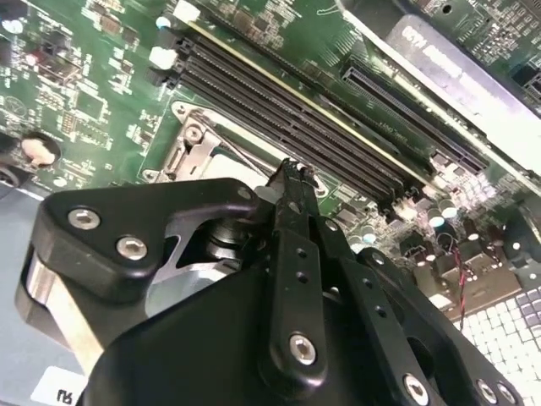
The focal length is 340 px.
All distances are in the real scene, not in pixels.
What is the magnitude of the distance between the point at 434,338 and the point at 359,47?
0.121m

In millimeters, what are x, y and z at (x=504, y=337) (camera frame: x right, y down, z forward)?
(132, 77, 186)

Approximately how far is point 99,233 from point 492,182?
0.649ft

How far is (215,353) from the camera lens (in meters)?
0.061

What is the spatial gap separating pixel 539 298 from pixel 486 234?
0.043 m

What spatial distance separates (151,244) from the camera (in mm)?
73

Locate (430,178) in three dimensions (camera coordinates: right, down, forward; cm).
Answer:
(7.8, -1.1, 16.1)

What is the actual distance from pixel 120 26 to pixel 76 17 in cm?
2.1

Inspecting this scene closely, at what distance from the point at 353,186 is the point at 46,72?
170 millimetres

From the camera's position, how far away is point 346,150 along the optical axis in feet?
0.598

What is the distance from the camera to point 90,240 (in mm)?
66

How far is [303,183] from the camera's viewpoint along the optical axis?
0.147 metres

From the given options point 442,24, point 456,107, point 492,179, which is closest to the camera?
point 456,107

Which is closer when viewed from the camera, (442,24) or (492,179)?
(442,24)

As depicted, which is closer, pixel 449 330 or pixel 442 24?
pixel 449 330

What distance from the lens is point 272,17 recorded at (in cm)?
14.5

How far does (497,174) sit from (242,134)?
0.141 metres

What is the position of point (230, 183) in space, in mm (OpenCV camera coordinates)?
(-13, -6, 110)

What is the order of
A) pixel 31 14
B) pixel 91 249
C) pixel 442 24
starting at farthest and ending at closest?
1. pixel 31 14
2. pixel 442 24
3. pixel 91 249

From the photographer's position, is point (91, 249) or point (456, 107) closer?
point (91, 249)

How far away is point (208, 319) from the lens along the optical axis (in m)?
0.067

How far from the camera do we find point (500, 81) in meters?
0.086

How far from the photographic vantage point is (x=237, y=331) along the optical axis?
6.8 cm
